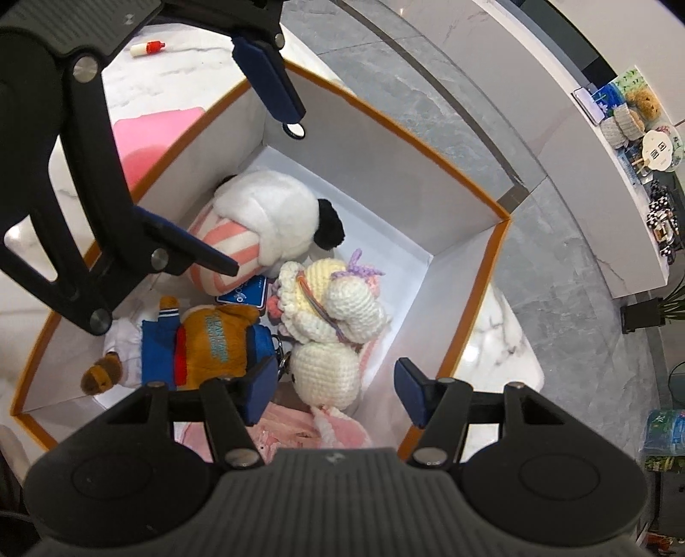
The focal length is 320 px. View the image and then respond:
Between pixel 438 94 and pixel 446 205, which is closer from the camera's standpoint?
pixel 446 205

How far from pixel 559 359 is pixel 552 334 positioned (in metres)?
0.09

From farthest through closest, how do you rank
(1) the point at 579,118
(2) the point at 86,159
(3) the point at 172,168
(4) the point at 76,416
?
1. (1) the point at 579,118
2. (4) the point at 76,416
3. (3) the point at 172,168
4. (2) the point at 86,159

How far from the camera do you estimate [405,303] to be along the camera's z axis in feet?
1.00

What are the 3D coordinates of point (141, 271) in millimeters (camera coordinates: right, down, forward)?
(-63, -6, 92)

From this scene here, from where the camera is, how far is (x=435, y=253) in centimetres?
31.4

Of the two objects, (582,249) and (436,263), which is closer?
(436,263)

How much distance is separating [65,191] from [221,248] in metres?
0.23

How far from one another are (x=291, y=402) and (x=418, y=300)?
0.487 ft

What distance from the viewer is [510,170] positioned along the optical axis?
950 millimetres

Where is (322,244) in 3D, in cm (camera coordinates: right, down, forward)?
(-1.0, -3.5, 25.0)

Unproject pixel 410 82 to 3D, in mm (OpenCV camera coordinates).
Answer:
(252, -703, 916)

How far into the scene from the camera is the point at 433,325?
0.801ft

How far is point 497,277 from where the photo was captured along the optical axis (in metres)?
0.84

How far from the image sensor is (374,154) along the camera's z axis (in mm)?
238

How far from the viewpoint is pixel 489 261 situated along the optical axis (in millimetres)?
218

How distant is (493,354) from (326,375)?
0.22 meters

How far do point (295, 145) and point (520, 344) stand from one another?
338 millimetres

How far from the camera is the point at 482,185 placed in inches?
35.22

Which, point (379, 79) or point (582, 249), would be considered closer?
point (379, 79)

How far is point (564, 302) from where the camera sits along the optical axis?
0.91 m

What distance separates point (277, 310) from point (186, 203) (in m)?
0.11

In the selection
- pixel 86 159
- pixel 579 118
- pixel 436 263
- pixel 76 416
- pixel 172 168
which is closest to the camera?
pixel 86 159
